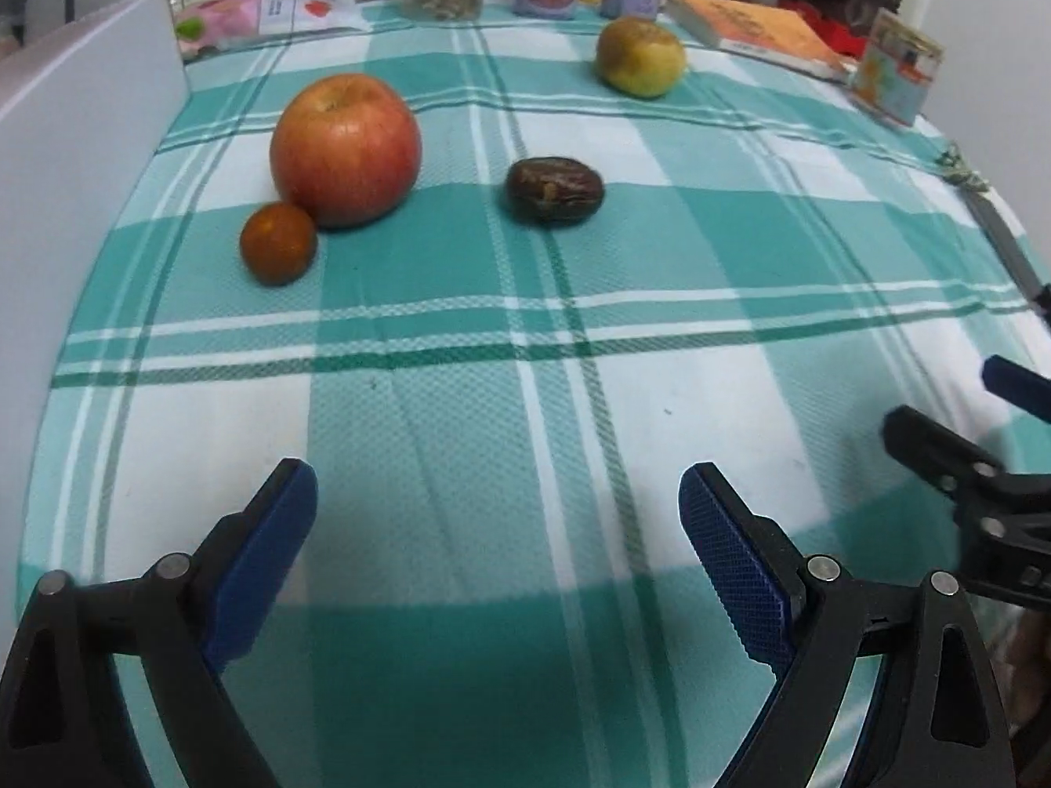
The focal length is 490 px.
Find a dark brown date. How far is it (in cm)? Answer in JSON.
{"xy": [555, 191], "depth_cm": 18.7}
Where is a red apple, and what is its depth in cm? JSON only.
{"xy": [346, 158], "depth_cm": 16.6}
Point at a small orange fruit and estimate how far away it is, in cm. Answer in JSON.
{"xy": [279, 242], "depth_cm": 16.4}
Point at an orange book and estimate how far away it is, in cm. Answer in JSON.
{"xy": [761, 29], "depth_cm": 41.8}
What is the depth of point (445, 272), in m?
0.185
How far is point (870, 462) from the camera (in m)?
0.141
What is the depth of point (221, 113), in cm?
27.0
